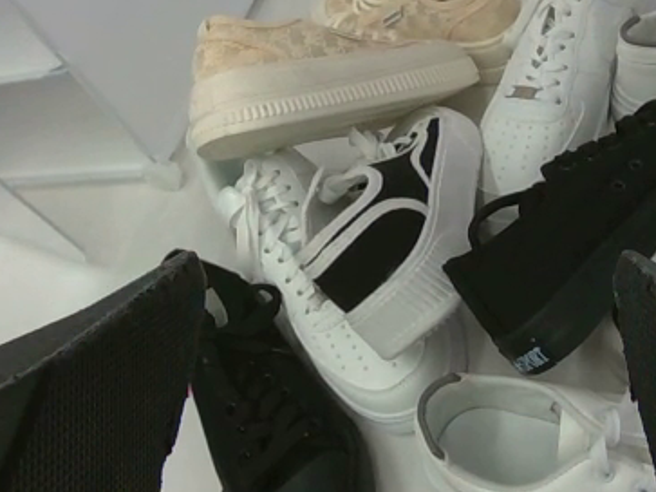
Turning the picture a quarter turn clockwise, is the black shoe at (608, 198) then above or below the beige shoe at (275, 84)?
below

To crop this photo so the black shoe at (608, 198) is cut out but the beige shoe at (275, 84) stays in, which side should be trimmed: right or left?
right

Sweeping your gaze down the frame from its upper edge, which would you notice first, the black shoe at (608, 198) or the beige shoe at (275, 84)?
the beige shoe

